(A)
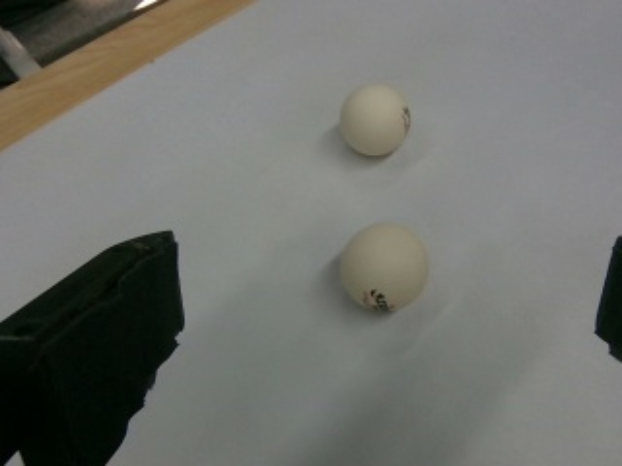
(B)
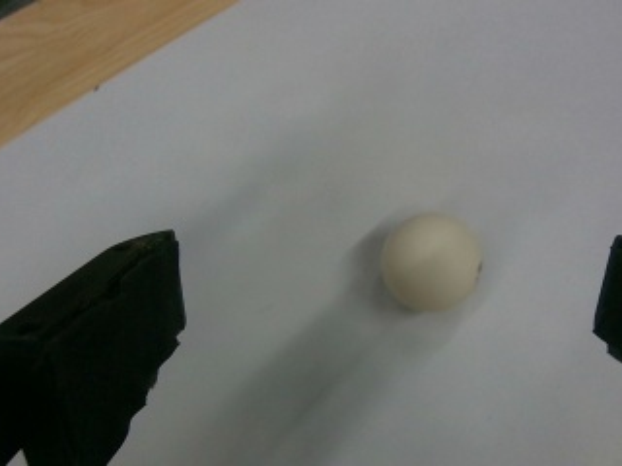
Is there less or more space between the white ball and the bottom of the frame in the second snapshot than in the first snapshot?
less
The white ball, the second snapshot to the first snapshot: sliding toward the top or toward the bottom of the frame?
toward the top
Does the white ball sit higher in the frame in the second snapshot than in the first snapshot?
no
